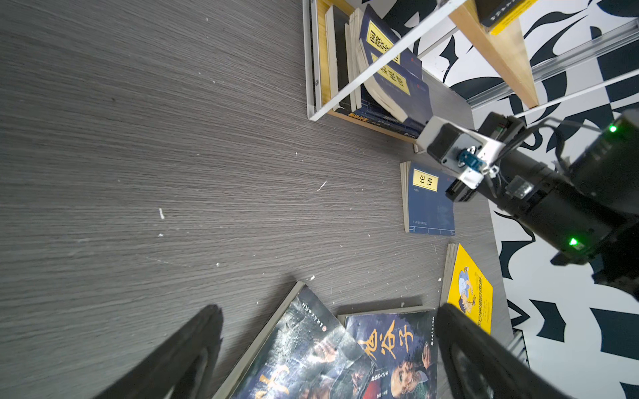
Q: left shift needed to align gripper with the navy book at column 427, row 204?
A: no
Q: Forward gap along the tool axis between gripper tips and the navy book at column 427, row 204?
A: ~0.341 m
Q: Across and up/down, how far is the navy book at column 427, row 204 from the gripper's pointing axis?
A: 0.213 m right and 0.144 m down
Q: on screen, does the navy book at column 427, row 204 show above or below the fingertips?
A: above
